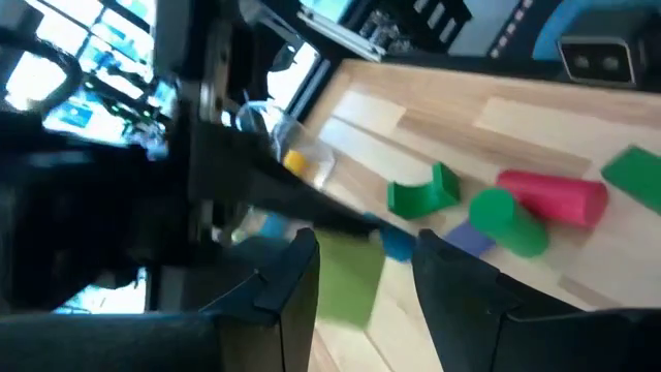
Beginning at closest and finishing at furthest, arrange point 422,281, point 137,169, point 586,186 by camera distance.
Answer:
point 422,281 → point 137,169 → point 586,186

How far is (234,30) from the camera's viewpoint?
0.155 metres

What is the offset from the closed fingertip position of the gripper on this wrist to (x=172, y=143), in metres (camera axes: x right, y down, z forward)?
(-0.076, -0.038, 0.026)

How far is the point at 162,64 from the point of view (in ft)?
0.405

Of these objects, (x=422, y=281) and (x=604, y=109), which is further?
(x=604, y=109)

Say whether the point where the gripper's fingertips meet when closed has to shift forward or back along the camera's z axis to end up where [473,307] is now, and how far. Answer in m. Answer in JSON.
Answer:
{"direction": "back", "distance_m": 0.042}

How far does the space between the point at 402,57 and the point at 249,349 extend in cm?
46.7

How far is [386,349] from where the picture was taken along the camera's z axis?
0.288 metres

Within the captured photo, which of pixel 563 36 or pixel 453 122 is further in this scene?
pixel 453 122

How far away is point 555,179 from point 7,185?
0.268 metres

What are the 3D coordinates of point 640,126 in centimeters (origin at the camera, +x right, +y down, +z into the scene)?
(20.1, -4.1, 21.6)

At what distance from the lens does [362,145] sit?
1.441ft

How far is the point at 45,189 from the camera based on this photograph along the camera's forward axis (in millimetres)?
101

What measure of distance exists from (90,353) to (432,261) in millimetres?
72

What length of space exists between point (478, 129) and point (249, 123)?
37.3cm

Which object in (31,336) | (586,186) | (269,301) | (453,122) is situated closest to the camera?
(31,336)

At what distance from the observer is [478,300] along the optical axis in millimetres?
65

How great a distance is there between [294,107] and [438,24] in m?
0.310

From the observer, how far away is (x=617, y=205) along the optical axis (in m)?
0.209

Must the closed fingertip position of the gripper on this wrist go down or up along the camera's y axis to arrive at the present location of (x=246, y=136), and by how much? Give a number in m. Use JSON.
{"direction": "up", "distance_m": 0.042}

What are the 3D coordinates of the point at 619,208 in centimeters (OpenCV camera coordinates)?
(17.9, 1.2, 20.7)

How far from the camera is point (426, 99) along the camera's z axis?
38.2 cm

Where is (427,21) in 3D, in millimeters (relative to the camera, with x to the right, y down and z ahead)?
(171, -308, 610)

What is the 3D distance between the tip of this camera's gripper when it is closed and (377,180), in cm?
28.3

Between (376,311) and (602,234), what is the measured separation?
188mm

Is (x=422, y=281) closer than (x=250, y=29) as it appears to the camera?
Yes

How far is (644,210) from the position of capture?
0.198m
